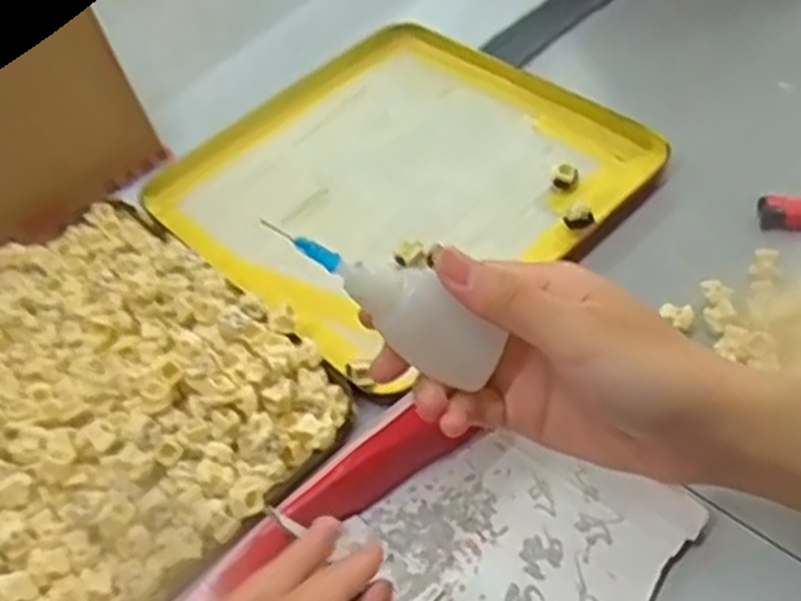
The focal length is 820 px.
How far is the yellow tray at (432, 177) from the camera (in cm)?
49.9
